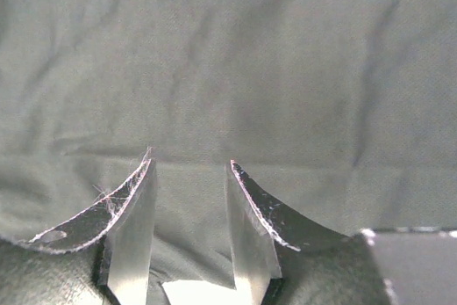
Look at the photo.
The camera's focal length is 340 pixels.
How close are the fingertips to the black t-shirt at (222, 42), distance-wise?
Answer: 9.5 cm
